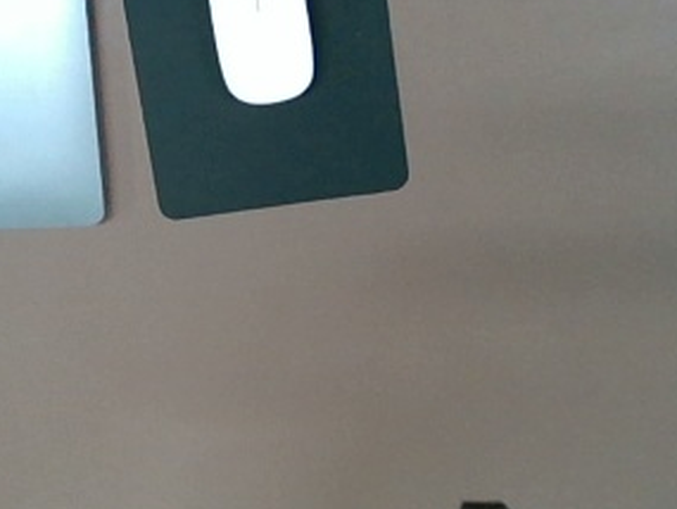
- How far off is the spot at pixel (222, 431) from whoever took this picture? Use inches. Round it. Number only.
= 25
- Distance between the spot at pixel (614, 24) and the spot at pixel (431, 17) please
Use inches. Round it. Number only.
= 4
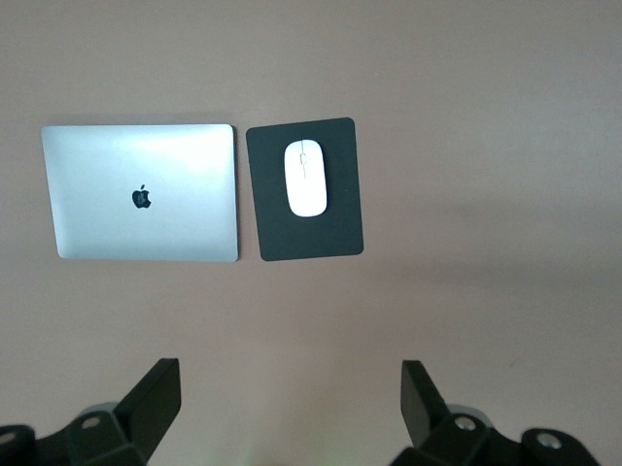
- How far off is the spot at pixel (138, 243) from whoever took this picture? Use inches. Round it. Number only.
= 24
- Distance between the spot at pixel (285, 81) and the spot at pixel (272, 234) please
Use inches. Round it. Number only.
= 9
